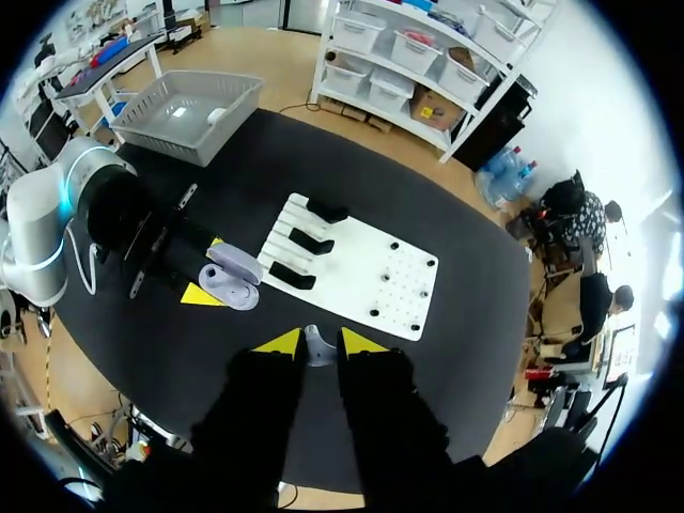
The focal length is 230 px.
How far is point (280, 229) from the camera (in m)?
0.354
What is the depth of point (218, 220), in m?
0.348
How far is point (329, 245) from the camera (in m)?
0.323
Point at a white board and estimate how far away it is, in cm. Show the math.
Location: (378, 285)
Opposite edges: (332, 312), (370, 225)
Size in the image = sqrt((370 - 332)^2 + (312 - 225)^2) = 95 px
Actual size: about 15.8 cm
Depth = focal length * actual size / size in the image = 230 * 15.8 / 95 = 38.3 cm
